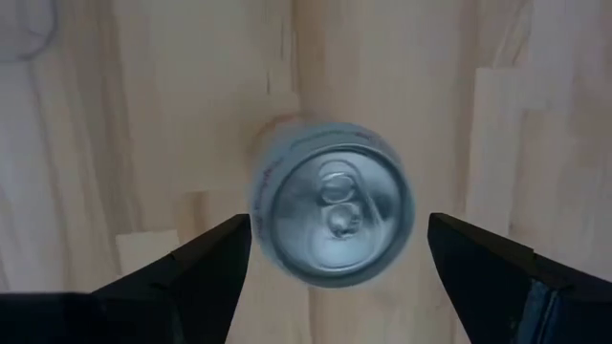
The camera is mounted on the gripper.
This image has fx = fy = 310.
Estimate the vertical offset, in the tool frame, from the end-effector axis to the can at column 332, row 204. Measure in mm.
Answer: That's 9 mm up, gripper frame.
